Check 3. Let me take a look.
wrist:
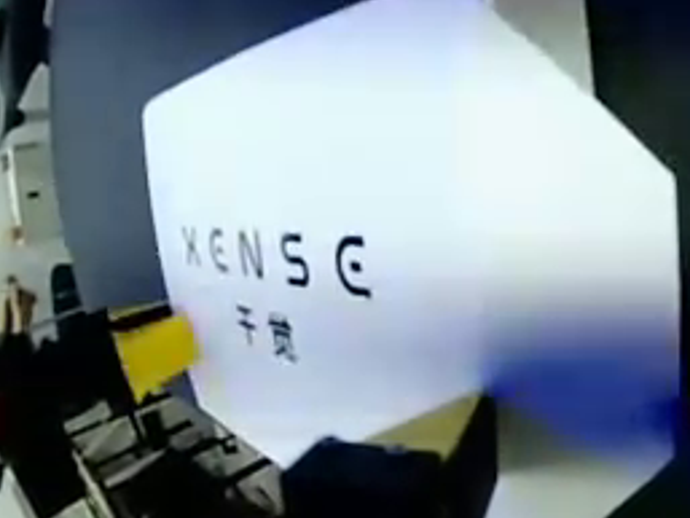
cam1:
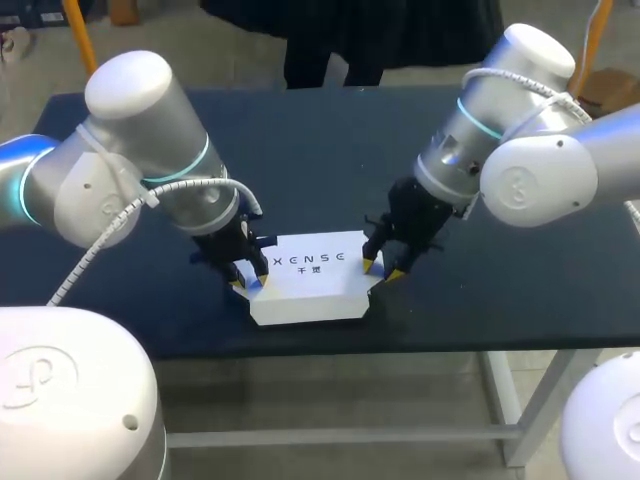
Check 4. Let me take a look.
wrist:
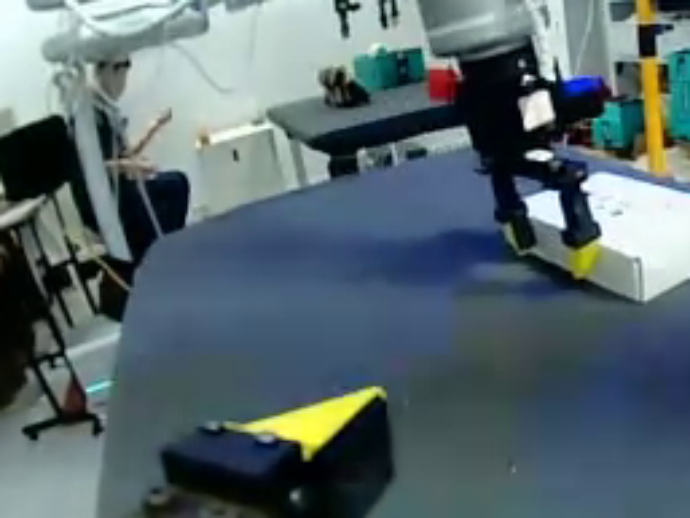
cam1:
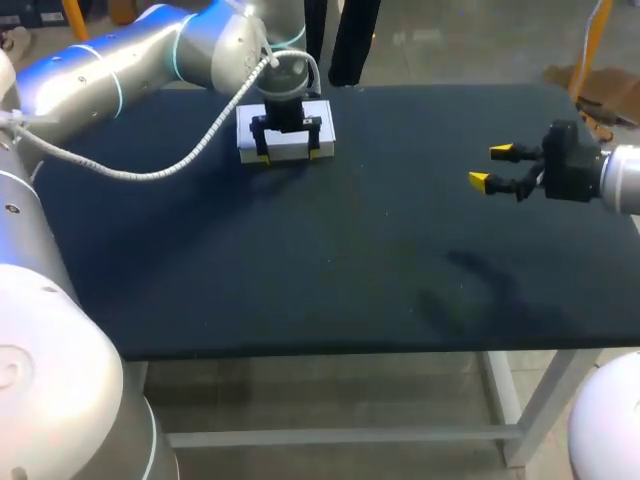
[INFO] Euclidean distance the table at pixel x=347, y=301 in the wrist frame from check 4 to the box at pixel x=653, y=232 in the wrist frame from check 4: 0.296m.
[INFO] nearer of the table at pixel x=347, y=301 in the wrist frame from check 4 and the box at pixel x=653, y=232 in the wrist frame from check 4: The box.
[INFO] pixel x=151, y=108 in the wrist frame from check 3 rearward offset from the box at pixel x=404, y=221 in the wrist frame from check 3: 0.123m.
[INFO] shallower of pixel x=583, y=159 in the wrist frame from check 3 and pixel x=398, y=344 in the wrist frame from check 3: Pixel x=583, y=159 in the wrist frame from check 3.
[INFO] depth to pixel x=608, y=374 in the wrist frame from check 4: 0.347m.
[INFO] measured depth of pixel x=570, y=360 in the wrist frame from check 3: 0.101m.
